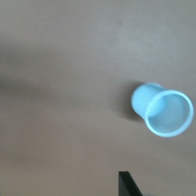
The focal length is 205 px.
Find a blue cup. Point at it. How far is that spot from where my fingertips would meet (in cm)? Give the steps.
Where the fingertips would meet: pixel (58, 176), depth ~ 16.4 cm
Blue cup: pixel (163, 111), depth ~ 46.5 cm
Forward = object depth - fingertip depth = 46.5 - 16.4 = 30.1 cm
Right of the fingertips ~ 21.9 cm
Down from the fingertips ~ -3.8 cm
Total distance = sqrt(forward**2 + right**2 + down**2) = sqrt(30.1**2 + 21.9**2 + (-3.8)**2) = 37.4 cm
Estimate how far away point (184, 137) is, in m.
0.492
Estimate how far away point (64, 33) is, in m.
0.432
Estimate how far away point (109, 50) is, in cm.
43.9
